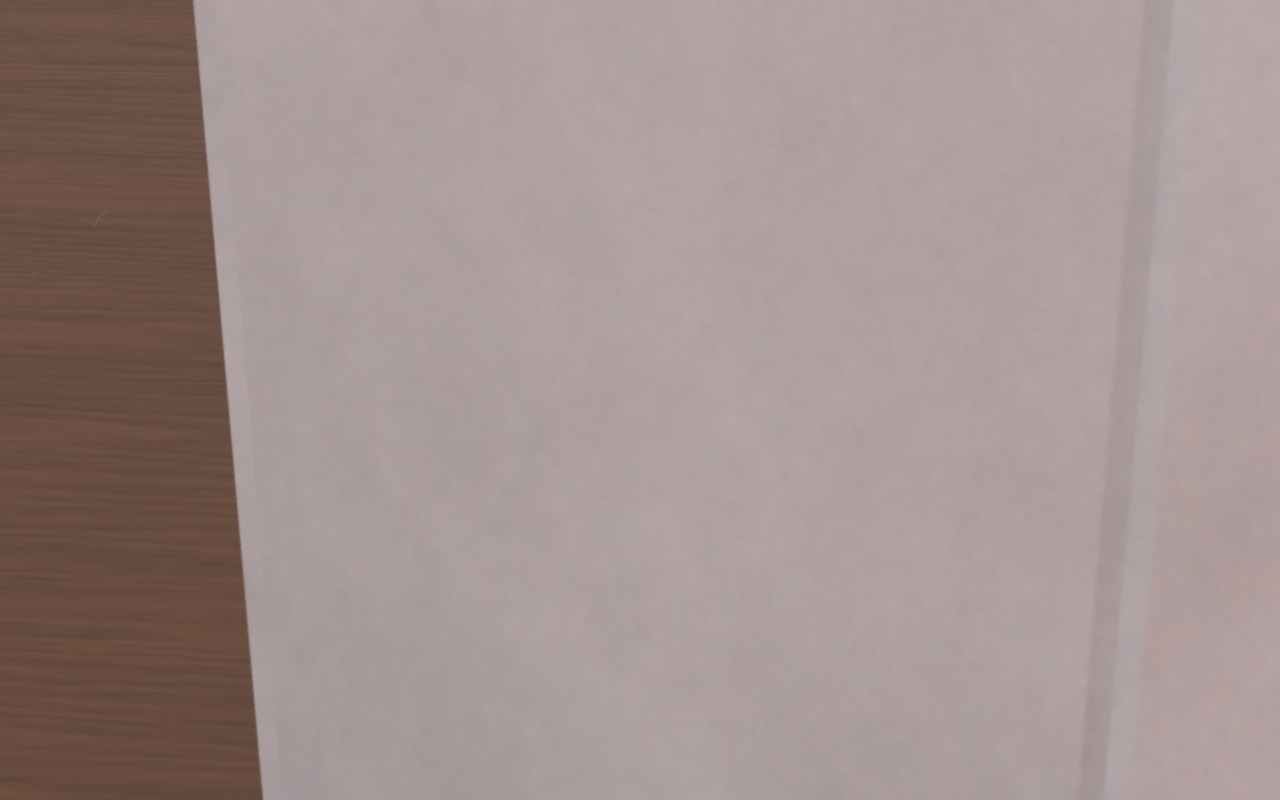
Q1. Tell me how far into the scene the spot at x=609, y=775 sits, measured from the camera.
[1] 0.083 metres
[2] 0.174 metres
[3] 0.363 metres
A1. 3

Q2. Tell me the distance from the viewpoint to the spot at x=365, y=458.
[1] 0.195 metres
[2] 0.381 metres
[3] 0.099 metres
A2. 2

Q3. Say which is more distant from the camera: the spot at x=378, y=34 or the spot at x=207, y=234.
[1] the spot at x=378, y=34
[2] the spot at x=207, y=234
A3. 2

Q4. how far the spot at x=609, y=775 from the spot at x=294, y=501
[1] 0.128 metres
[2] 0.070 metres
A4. 2

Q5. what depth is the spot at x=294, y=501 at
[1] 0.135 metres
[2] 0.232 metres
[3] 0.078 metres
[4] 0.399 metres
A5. 4

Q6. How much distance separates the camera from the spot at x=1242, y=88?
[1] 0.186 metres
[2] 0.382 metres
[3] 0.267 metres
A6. 3

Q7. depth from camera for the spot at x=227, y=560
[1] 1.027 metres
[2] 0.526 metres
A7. 2

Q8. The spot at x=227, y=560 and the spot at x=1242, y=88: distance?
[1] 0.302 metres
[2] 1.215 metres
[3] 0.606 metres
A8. 1

